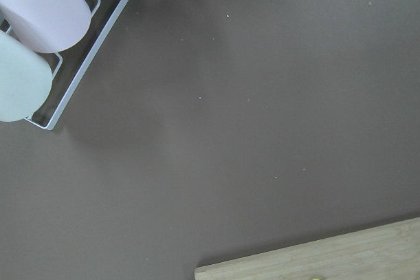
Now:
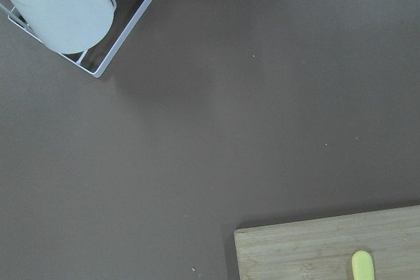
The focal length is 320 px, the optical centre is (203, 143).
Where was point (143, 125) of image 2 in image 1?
[98, 173]
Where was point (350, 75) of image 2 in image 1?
[294, 108]
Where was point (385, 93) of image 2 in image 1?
[327, 123]
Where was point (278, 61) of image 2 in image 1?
[224, 100]
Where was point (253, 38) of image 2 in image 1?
[199, 80]
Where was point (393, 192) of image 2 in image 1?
[342, 217]
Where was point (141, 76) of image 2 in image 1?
[93, 126]
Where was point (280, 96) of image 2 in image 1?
[228, 134]
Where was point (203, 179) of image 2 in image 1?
[161, 221]
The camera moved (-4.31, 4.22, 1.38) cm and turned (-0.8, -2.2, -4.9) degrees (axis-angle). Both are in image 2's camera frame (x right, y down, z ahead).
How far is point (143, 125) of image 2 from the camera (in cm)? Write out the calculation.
In image 1: (98, 173)
Lens distortion: small
Corrected for the turn = (98, 173) rotated by (0.8, 2.2, 4.9) degrees = (110, 160)
Parallax in y = 160 − 125 = 35 px
Pixels from centre = 160 − 143 = 17 px
Depth = (focal length × move down − pixels from centre × move ahead) ÷ parallax = (320 × 4.22 − 17 × 1.38) ÷ 35 = (1350.4 − 23.46) ÷ 35 = 1326.94 ÷ 35 = 37.9 cm
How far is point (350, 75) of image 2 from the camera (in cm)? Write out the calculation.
In image 1: (294, 108)
Lens distortion: small
Corrected for the turn = (294, 108) rotated by (0.8, 2.2, 4.9) degrees = (310, 112)
Parallax in x = 310 − 350 = -40 px
Pixels from centre = 310 − 203 = 107 px
Depth = (focal length × move right − pixels from centre × move ahead) ÷ parallax = (320 × (-4.31) − 107 × 1.38) ÷ (-40) = (-1379.2 − 147.66) ÷ (-40) = -1526.86 ÷ (-40) = 38.2 cm
